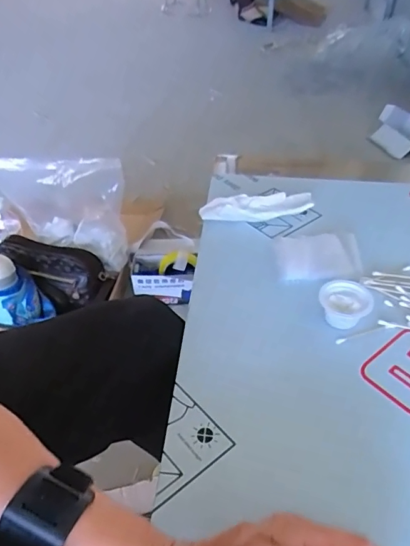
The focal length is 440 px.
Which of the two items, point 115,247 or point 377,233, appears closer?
point 377,233

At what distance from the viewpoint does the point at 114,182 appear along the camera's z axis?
0.948 meters

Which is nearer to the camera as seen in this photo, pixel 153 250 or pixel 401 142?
pixel 153 250

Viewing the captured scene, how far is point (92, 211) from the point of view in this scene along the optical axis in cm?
104.3

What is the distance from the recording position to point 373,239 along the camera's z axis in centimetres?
55.7

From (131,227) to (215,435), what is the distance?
1.098 m

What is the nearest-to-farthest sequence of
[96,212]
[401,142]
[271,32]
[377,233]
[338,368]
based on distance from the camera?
[338,368]
[377,233]
[96,212]
[401,142]
[271,32]

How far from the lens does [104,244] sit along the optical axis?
106.6 cm

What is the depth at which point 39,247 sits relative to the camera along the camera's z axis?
1025 mm

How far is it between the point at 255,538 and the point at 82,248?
901mm

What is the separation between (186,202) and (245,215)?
2.923 feet

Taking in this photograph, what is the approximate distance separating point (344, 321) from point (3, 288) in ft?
2.439

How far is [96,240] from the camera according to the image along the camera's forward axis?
106.3 cm

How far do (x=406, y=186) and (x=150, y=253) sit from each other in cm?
64.2

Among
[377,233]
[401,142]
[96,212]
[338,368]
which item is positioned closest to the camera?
[338,368]

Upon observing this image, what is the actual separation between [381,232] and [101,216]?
0.666 m

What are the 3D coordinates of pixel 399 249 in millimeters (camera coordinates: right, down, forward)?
(239, -29, 537)

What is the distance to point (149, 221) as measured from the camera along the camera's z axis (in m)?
1.372

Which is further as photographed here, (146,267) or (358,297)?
(146,267)

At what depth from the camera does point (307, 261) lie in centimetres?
51.5

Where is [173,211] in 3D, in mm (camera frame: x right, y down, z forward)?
(-100, -195, 1466)

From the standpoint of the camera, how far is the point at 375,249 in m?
0.541

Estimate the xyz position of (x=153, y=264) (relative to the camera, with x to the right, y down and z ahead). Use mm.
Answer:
(-123, -19, 1083)
